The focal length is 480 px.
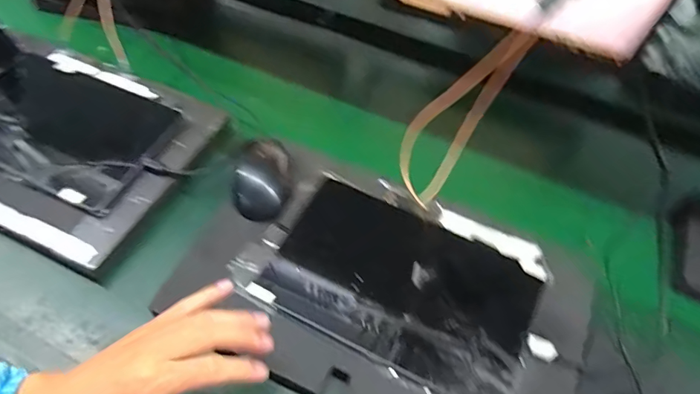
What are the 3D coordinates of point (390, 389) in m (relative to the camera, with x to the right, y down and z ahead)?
(0.035, 0.173, 0.420)

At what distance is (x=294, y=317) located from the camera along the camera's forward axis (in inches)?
17.54

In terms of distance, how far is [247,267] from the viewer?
0.475 meters

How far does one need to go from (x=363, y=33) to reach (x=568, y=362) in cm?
62.3

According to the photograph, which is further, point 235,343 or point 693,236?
point 693,236

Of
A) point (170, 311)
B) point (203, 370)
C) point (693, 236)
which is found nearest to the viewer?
point (203, 370)

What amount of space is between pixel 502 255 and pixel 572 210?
0.145m

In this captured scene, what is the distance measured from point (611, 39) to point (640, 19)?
0.120ft

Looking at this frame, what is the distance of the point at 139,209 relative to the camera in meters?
0.496

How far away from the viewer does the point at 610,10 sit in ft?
2.159

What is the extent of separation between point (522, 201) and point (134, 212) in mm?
456

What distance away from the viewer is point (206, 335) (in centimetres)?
33.1

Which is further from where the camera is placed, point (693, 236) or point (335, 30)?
point (335, 30)

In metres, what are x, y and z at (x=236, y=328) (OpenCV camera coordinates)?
(-0.086, 0.099, 0.345)

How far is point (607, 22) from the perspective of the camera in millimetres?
667

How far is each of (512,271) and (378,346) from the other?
16.1cm

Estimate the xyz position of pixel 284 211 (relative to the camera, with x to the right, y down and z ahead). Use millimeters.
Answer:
(-72, 17, 509)

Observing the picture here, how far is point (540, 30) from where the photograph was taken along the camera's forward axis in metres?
0.704

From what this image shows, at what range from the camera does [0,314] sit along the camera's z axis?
1.410 ft

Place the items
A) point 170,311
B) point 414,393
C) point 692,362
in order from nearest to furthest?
point 170,311 < point 414,393 < point 692,362

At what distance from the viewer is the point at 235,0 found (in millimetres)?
819

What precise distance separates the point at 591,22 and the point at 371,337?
512mm

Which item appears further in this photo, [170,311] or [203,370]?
[170,311]
